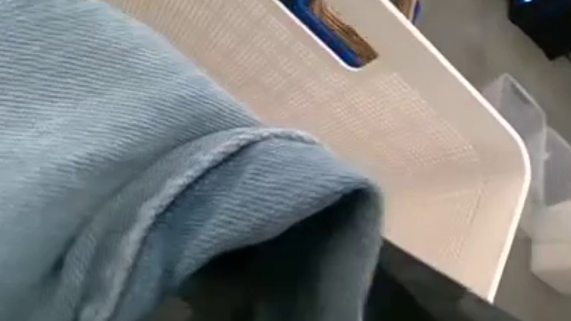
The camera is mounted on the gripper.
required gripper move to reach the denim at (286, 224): Left by 0.005m, up by 0.018m, back by 0.020m
